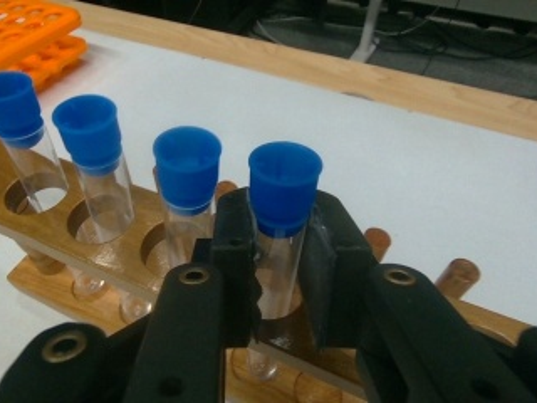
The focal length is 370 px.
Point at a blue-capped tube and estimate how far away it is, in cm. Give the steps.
Location: (187, 146)
Edge pixels: (184, 126), (197, 239)
Span in the image = sqrt((197 - 184)^2 + (239 - 126)^2) = 114 px
True span ≈ 2.9 cm
Distance from the camera = focal length * true span / span in the image = 370 * 2.9 / 114 = 9.4 cm
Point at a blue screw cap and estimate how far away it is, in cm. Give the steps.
Location: (286, 163)
Edge pixels: (285, 141), (285, 235)
Span in the image = 235 - 141 = 94 px
True span ≈ 2.0 cm
Distance from the camera = focal length * true span / span in the image = 370 * 2.0 / 94 = 7.9 cm
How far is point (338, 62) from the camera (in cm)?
39.5
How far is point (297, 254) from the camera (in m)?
0.085
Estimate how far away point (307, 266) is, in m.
0.088
